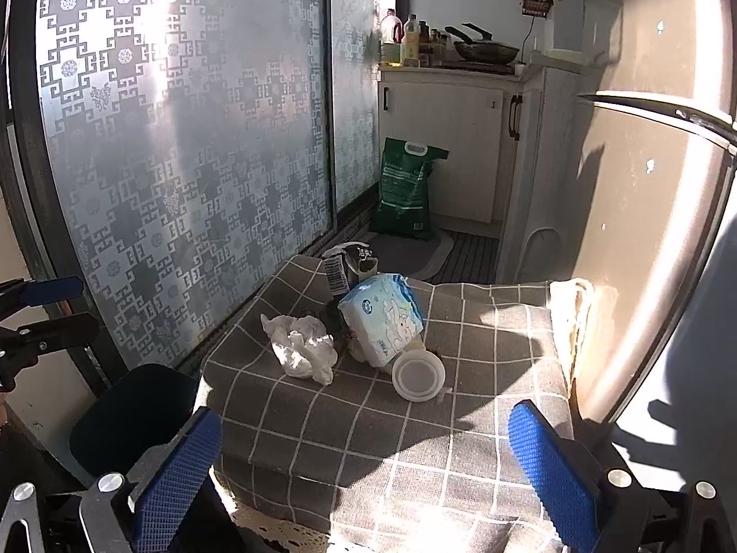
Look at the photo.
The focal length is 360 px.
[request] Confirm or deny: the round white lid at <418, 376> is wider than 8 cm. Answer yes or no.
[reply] no
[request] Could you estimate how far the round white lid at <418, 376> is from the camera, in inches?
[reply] 10.3 in
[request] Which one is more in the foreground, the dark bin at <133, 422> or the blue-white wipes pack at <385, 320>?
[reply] the blue-white wipes pack
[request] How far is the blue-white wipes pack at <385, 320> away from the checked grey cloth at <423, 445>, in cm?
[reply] 9.9 cm
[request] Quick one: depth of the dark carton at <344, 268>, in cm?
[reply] 27.6 cm
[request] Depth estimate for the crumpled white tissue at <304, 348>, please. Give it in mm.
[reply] 265 mm
